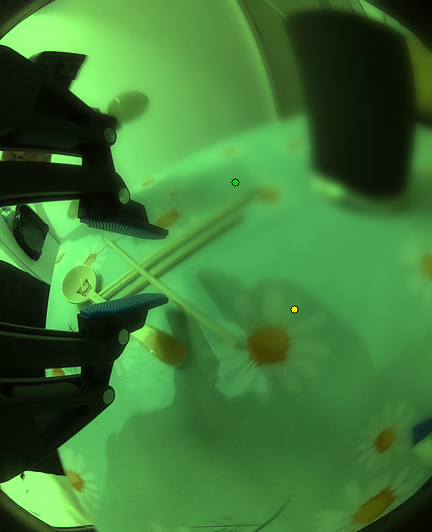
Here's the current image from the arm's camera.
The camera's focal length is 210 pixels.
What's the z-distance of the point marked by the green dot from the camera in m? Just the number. 0.207
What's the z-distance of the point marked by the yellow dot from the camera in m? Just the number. 0.106
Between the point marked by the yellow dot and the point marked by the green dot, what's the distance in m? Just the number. 0.153
